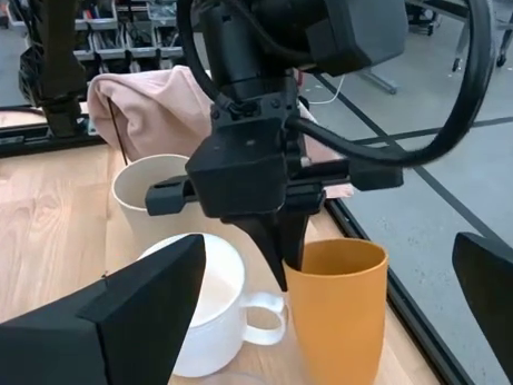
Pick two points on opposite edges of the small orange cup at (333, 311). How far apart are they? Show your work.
Real span ≈ 7.0 cm
Opposite edges: (289, 311), (385, 311)
Span in pixels = 385 - 289 = 96 px
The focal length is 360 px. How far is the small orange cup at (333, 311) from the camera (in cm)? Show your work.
Distance from the camera = focal length · real span / span in pixels = 360 · 7.0 / 96 = 26.2 cm
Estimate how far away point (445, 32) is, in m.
4.19
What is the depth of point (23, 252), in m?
0.44
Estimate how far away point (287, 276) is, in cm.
26.7
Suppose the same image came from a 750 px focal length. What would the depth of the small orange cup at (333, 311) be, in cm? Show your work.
Distance from the camera = focal length · real span / span in pixels = 750 · 7.0 / 96 = 54.7 cm
